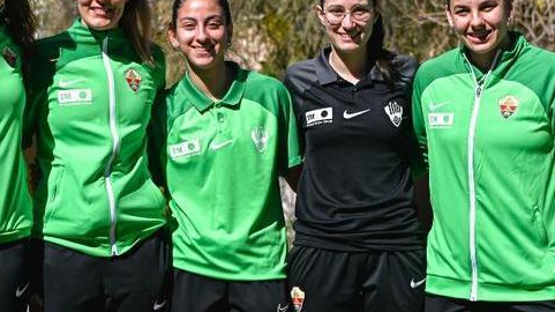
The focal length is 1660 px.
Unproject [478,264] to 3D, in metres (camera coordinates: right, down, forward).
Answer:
(0.72, 0.39, 6.09)

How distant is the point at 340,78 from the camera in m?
6.31

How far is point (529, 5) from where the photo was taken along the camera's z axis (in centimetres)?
2078

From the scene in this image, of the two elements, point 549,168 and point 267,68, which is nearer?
point 549,168

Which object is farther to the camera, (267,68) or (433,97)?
(267,68)

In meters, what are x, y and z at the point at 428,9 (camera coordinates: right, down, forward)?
(1.98, -1.92, 22.24)

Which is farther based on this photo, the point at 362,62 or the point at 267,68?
the point at 267,68

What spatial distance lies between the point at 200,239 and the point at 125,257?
29cm

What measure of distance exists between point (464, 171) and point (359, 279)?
1.81 ft

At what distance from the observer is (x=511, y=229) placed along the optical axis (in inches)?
239

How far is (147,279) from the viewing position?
6025 mm

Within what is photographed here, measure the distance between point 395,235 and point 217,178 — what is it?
691 mm

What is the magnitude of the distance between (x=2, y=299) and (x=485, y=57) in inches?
78.3

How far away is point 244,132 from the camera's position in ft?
20.4

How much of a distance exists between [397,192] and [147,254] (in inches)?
38.2

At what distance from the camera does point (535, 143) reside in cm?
607

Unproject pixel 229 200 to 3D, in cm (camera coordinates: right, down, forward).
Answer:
(-18, 16, 613)

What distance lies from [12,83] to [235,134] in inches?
34.2

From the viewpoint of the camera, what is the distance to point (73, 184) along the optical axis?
5931 mm

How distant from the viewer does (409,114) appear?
6.31 m

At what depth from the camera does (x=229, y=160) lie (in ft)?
20.2
